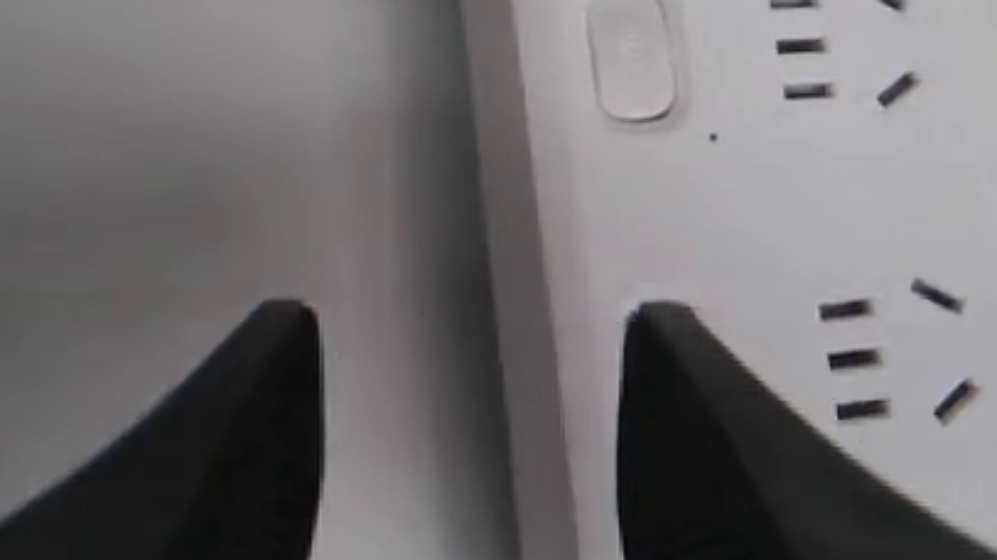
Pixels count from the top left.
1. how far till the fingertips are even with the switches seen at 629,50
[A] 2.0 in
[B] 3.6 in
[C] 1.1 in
A
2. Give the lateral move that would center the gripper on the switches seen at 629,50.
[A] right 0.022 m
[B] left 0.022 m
A
